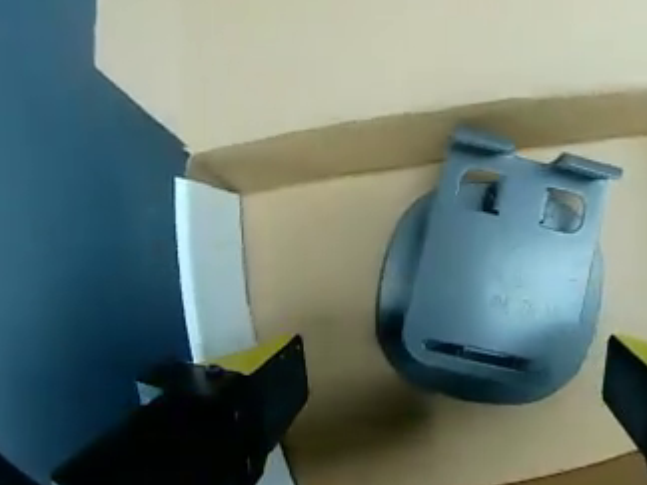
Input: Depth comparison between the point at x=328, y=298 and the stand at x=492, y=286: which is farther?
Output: the point at x=328, y=298
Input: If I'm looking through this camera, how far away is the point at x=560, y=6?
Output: 0.105 metres
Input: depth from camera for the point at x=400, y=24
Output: 0.119 metres
